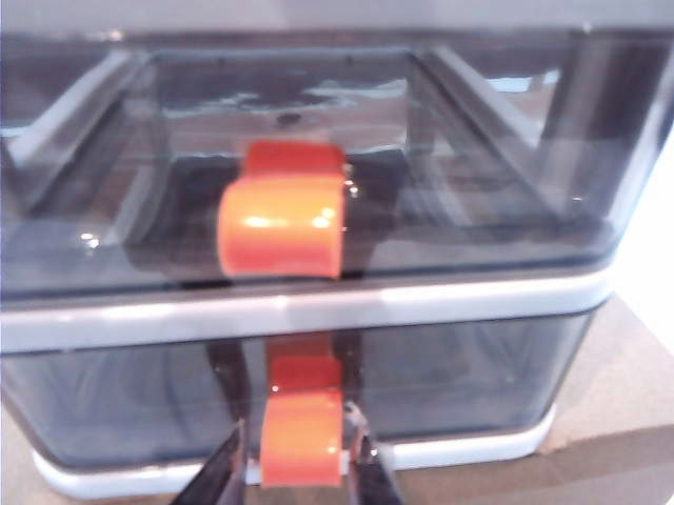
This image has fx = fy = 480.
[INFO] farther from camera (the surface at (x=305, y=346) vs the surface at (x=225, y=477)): the surface at (x=305, y=346)
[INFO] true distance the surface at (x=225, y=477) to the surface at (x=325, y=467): 1.8 cm
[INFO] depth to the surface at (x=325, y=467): 8.8 cm
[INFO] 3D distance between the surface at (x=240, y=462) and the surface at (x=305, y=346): 2.7 cm
